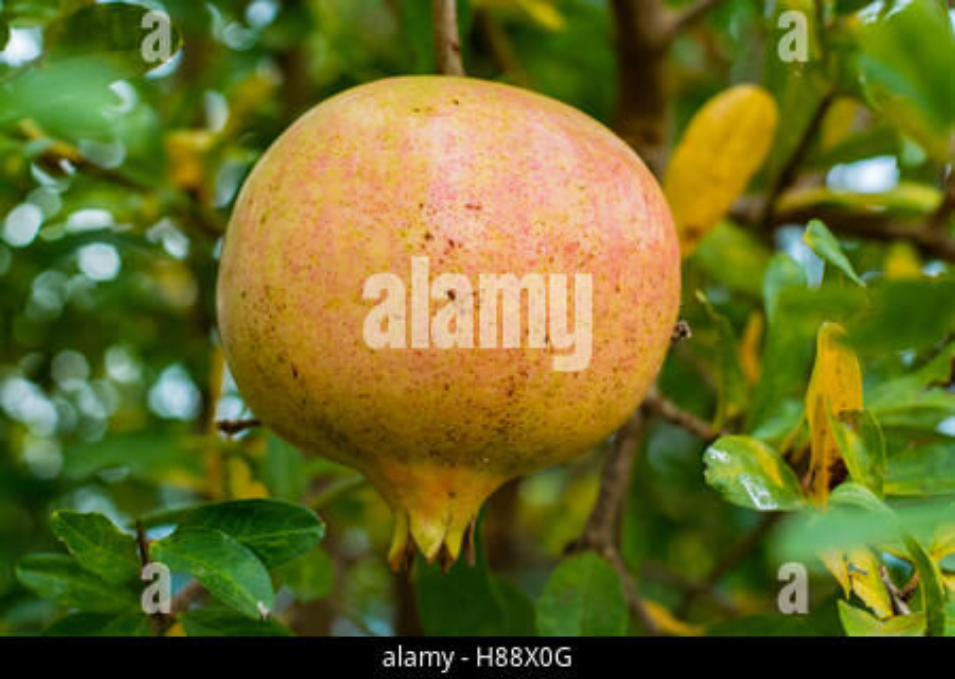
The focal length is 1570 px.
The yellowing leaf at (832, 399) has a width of 1cm.
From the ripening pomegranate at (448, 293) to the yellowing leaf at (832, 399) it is 8cm.
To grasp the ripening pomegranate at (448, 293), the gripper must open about 8cm.
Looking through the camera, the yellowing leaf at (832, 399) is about 31cm away.
